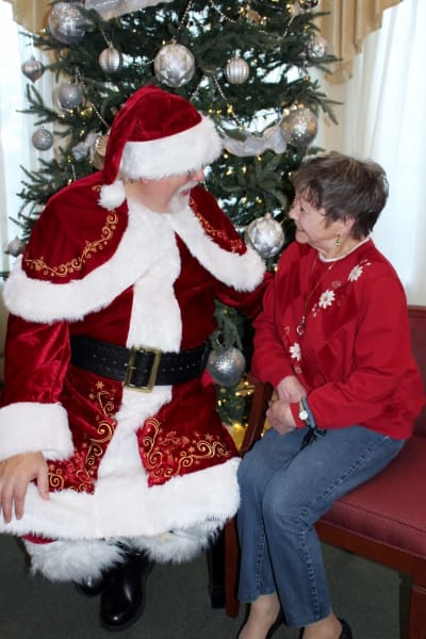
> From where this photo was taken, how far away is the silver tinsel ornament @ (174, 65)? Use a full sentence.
The range from the camera to the silver tinsel ornament @ (174, 65) is 2.3 metres.
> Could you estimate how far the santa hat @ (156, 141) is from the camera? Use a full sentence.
The z-distance from the camera to the santa hat @ (156, 141) is 1.9 metres.
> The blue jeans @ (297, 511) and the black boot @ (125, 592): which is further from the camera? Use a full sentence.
Checking the blue jeans @ (297, 511) against the black boot @ (125, 592), the farther from the camera turns out to be the black boot.
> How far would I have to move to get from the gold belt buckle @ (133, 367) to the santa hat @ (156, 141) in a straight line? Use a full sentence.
The 3D distance between the gold belt buckle @ (133, 367) and the santa hat @ (156, 141) comes to 0.5 metres.
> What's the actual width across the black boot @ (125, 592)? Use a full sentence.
The black boot @ (125, 592) has a width of 0.1 metres.
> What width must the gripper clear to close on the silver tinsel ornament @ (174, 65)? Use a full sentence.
To fit around the silver tinsel ornament @ (174, 65), the fingers should spread 0.1 metres.
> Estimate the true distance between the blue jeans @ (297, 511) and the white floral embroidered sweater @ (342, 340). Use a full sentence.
A straight line from the blue jeans @ (297, 511) to the white floral embroidered sweater @ (342, 340) would be 0.4 metres long.
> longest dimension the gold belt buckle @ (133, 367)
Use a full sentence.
The longest measurement of the gold belt buckle @ (133, 367) is around 0.1 metres.
